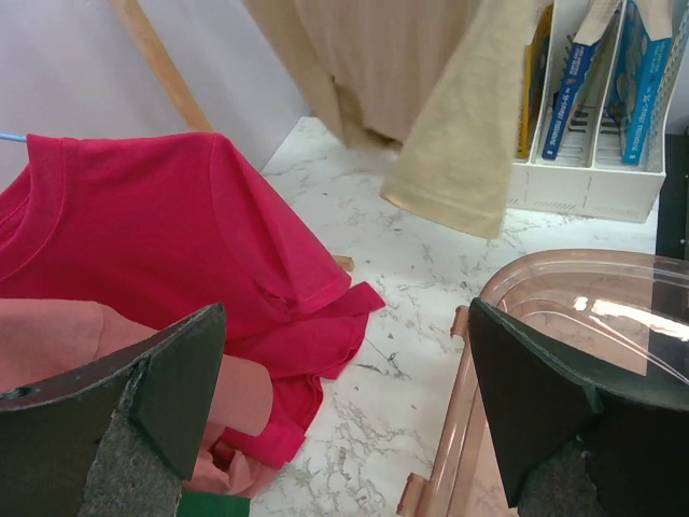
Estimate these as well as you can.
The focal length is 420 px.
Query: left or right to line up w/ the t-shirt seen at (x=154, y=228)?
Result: left
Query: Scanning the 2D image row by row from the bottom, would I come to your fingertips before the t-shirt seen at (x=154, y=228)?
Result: yes
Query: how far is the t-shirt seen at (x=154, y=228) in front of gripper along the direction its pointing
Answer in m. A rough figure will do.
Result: 0.16
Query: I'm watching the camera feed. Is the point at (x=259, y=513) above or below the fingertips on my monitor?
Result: below
